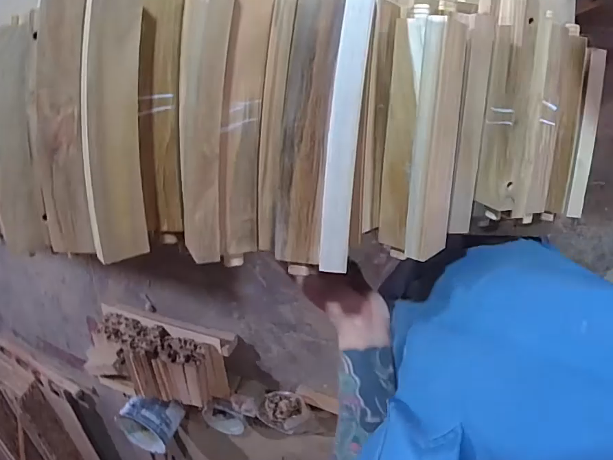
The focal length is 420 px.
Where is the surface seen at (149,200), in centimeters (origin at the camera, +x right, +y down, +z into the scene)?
(-14.2, -2.0, 35.9)

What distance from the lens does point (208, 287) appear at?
5.780 feet

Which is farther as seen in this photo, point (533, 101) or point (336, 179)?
point (533, 101)

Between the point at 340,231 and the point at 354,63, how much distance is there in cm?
12.5

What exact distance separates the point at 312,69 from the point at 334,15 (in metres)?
0.045

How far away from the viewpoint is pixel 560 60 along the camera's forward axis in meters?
0.363

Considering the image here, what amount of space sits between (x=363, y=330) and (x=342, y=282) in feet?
0.217

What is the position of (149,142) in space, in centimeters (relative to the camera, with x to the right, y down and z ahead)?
(-14.1, -6.8, 34.6)

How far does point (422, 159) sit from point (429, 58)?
0.086 m

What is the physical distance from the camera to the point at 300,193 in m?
0.332

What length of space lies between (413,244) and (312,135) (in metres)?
0.136

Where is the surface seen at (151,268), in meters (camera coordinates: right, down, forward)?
(-0.711, 0.192, 1.827)

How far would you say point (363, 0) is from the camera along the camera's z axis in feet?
0.889

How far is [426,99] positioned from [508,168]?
0.116 meters

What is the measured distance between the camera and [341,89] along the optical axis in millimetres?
291

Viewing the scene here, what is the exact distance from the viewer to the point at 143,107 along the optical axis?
339 millimetres

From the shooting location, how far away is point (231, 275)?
1.707 m

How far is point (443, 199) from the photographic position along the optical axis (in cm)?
37.2

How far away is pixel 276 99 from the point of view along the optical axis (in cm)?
33.5
